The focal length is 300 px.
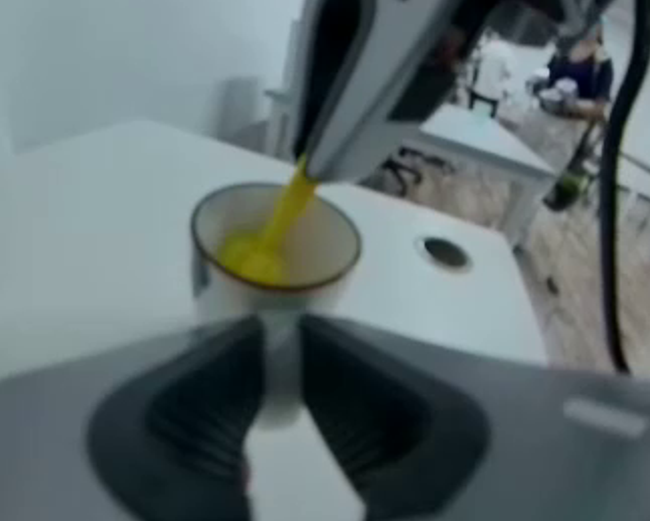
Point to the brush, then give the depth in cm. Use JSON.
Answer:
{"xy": [280, 222], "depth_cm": 15.2}

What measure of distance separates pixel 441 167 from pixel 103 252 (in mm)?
3292

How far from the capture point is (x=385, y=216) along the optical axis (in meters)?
0.35

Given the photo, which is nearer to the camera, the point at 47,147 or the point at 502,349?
the point at 502,349

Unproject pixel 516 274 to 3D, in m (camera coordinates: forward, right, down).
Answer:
(0.318, 0.205, 0.024)

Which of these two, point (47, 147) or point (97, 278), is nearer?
point (97, 278)

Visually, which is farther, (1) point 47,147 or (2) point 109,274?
(1) point 47,147

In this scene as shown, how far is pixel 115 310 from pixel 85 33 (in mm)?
564

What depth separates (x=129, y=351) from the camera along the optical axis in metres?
0.16

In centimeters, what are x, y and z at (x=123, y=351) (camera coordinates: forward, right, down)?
(16.0, -11.4, 6.0)

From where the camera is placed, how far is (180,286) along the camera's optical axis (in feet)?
0.68

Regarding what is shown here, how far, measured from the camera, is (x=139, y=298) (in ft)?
0.62

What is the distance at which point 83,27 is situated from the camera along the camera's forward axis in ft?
1.10

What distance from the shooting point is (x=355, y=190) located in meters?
0.38

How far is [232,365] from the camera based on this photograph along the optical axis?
9.5 centimetres

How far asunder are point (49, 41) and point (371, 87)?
0.60m

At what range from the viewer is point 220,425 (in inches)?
3.34

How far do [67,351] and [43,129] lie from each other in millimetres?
519
